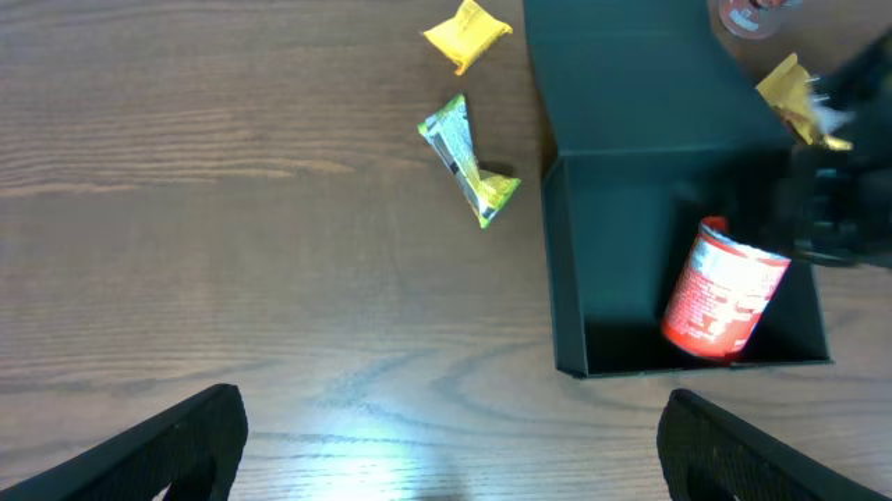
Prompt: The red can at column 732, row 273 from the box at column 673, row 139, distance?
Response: 118 millimetres

